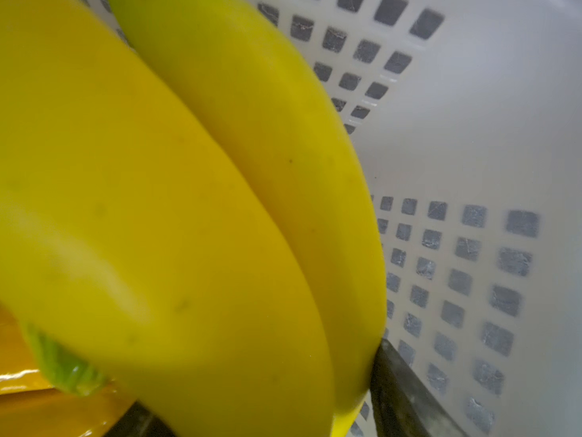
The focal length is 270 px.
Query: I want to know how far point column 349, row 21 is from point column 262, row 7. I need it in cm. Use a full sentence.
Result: As the crow flies, point column 349, row 21 to point column 262, row 7 is 2.5 centimeters.
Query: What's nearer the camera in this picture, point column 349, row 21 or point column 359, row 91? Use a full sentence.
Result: Looking at point column 349, row 21 and point column 359, row 91, the camera sits closer to point column 349, row 21.
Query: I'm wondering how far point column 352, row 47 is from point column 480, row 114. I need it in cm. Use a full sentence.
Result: The distance of point column 480, row 114 from point column 352, row 47 is about 4.1 centimeters.
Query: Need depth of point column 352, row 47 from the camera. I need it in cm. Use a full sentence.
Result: From where the picture was taken, point column 352, row 47 is about 7.9 centimeters away.
